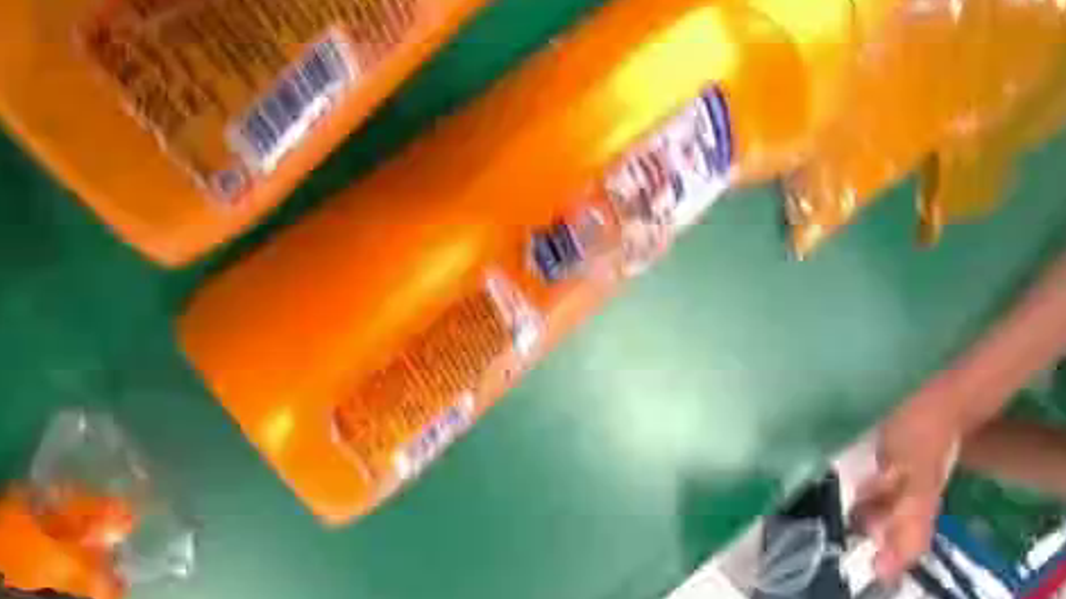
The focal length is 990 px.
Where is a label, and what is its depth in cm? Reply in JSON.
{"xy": [620, 228], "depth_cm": 30.4}
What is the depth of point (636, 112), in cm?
29.2
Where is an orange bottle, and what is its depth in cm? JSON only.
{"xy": [359, 339], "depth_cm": 28.8}
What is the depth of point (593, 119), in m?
0.291
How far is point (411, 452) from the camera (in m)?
0.314
